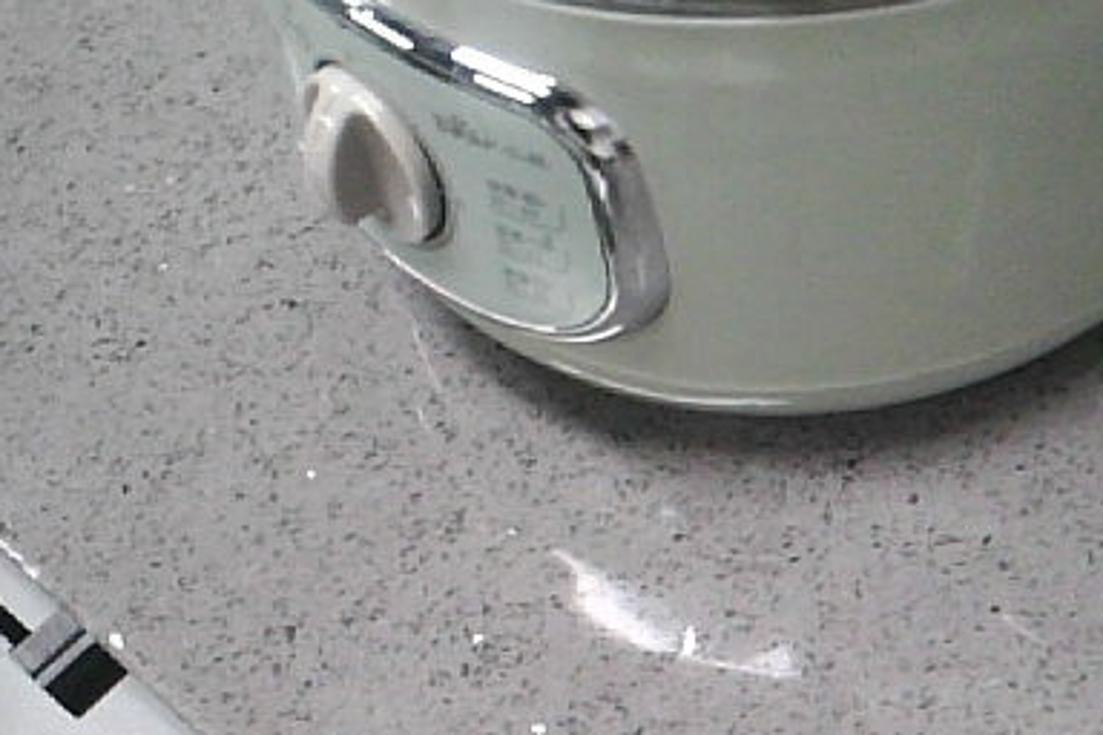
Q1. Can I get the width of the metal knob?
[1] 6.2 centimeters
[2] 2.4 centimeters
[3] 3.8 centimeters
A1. 3

